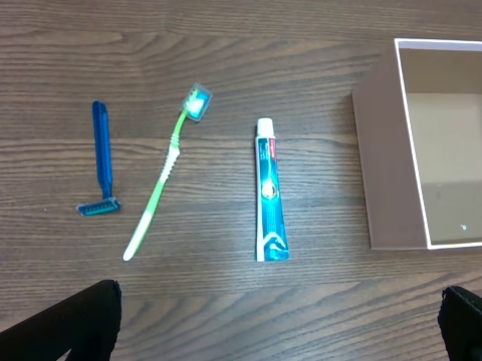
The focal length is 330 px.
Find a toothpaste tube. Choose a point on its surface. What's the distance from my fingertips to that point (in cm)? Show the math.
Where the fingertips would meet: pixel (279, 296), depth ≈ 9.5 cm
Toothpaste tube: pixel (269, 204), depth ≈ 32.5 cm
Ahead = object depth - fingertip depth = 32.5 - 9.5 = 23.0 cm
Right of the fingertips ≈ -1.2 cm
Down from the fingertips ≈ -1.1 cm
Straight-line distance = √(ahead² + right² + down²) = √(23.0² + (-1.2)² + (-1.1)²) = 23.1 cm
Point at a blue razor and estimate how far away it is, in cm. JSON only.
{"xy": [98, 161], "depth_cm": 31.3}
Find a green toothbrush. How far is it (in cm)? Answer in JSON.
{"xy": [166, 170], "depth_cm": 32.2}
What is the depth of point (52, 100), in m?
0.33
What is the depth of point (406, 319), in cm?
34.0
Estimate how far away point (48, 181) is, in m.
0.31
